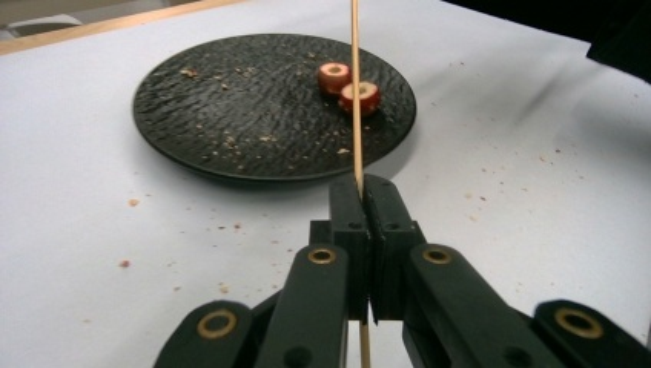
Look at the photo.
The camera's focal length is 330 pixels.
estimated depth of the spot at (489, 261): 7.2 inches
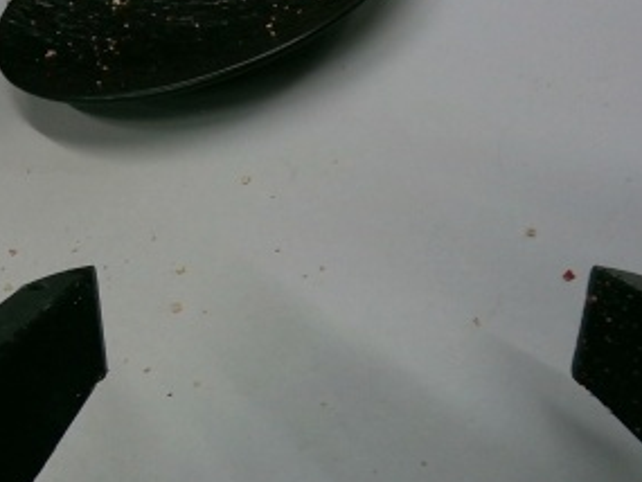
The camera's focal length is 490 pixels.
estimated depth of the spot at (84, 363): 3.1 inches
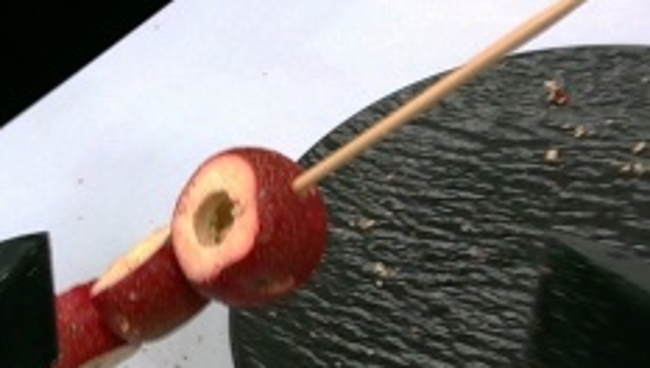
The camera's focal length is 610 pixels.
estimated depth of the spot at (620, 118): 9.5 inches
